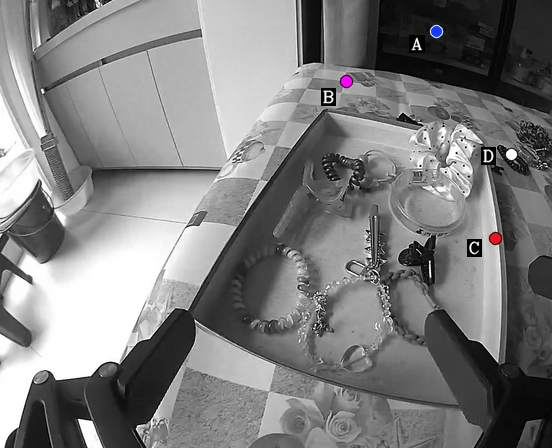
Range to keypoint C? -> 181 millimeters.
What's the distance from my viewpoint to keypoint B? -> 485 millimeters.
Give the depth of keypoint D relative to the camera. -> 299 millimeters.
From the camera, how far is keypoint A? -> 690 millimeters.
